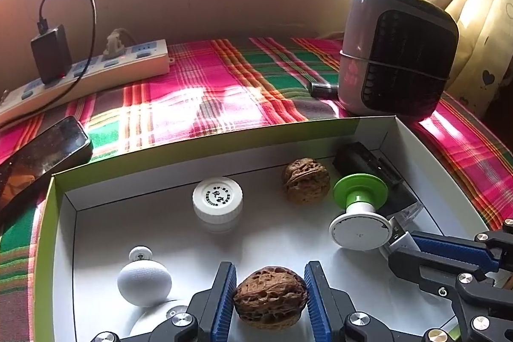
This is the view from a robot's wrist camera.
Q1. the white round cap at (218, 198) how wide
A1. 2.6 cm

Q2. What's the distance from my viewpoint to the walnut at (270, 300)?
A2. 9.8 cm

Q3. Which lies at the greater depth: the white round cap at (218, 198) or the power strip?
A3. the power strip

